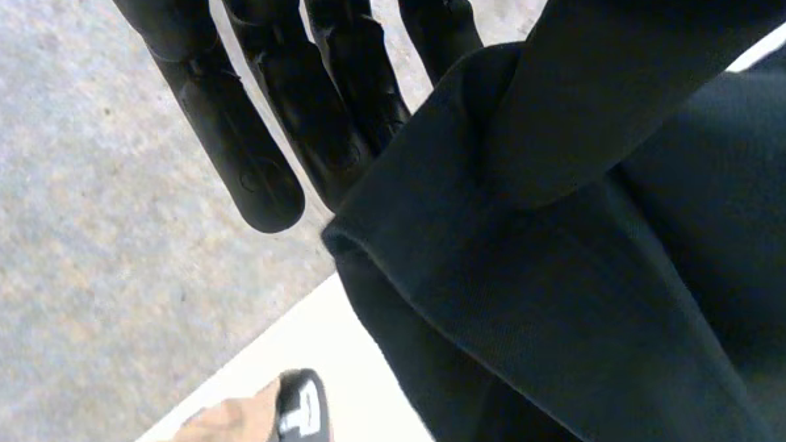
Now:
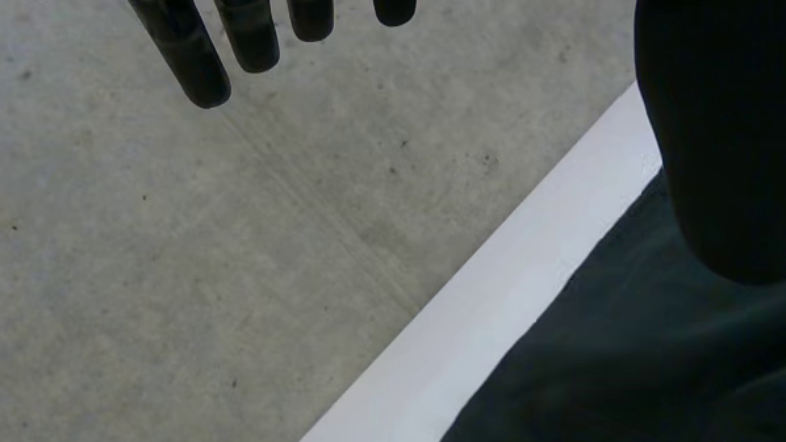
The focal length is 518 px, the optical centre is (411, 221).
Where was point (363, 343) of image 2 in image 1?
[306, 274]
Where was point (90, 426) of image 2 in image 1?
[40, 324]
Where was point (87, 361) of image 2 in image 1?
[40, 263]
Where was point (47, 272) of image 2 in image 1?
[3, 174]
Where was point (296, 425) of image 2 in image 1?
[237, 340]
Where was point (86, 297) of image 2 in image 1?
[42, 203]
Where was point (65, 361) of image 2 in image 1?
[18, 261]
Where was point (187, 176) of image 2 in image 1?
[153, 97]
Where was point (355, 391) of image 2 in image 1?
[295, 316]
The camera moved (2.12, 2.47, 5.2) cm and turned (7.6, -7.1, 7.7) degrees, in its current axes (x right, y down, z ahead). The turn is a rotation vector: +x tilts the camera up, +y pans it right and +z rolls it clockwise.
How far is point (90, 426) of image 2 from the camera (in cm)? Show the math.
Match in image 1: (40, 324)
Lens distortion: small
With the camera's turn undone = (40, 324) rotated by (-7.6, 7.1, -7.7) degrees = (138, 431)
Disparity in x = 138 - 90 = 48 px
Pixels from centre = 138 - 411 = -273 px
Depth = (focal length * move right - pixels from centre * move ahead) / disparity = (518 * 2.12 - (-273) * 5.2) / 48 = (1098.16 - (-1419.6)) / 48 = 2517.76 / 48 = 52.5 cm
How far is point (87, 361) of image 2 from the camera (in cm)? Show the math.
Match in image 1: (40, 263)
Lens distortion: small
With the camera's turn undone = (40, 263) rotated by (-7.6, 7.1, -7.7) degrees = (135, 371)
Disparity in x = 135 - 87 = 48 px
Pixels from centre = 135 - 411 = -276 px
Depth = (focal length * move right - pixels from centre * move ahead) / disparity = (518 * 2.12 - (-276) * 5.2) / 48 = (1098.16 - (-1435.2)) / 48 = 2533.36 / 48 = 52.8 cm
